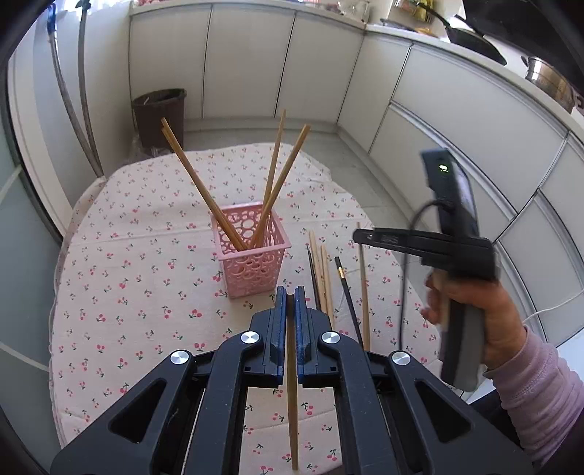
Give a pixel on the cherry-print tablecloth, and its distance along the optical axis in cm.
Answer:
(128, 278), 26.8 cm

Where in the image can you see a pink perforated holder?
(251, 252)

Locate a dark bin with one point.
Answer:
(159, 117)

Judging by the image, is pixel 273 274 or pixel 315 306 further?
pixel 315 306

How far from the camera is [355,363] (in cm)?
6.1

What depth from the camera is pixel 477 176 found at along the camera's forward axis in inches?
20.37

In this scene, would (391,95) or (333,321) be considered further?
(391,95)

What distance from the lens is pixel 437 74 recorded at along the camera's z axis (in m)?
0.535

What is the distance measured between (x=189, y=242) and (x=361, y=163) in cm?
107.7

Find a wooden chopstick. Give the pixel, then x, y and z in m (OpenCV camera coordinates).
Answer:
(292,402), at (0.000, 0.091, 0.102)

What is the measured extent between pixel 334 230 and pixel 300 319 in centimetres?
32.9

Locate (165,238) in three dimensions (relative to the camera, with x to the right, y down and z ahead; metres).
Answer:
(-0.206, 0.000, 0.325)

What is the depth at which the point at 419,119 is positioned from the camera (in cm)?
69.7

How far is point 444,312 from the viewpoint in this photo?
15.6 cm

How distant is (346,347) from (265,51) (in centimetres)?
121.5

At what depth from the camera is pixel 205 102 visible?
95.0 centimetres

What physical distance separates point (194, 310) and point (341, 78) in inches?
51.69

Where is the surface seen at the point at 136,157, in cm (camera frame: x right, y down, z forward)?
(-67.1, -34.8, 75.4)

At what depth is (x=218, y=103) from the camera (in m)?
0.980

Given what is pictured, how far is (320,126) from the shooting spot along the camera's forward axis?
1275 millimetres
